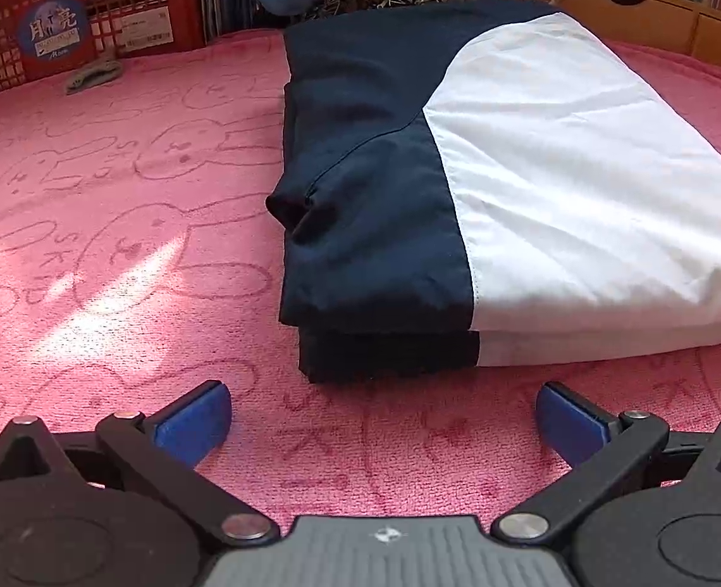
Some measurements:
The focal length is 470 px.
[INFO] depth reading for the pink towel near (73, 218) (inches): 9
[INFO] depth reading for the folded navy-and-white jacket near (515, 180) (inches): 6
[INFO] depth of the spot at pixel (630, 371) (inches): 6
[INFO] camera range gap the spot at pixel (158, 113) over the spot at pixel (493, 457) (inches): 7
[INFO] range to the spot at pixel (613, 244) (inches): 6
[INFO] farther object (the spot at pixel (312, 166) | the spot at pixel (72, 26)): spot at pixel (72, 26)
